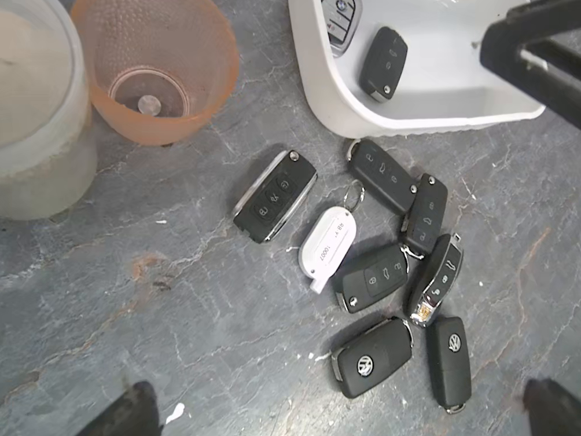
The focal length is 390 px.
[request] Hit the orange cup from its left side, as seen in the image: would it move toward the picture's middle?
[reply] yes
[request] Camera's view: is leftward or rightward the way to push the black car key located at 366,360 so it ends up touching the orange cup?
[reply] leftward
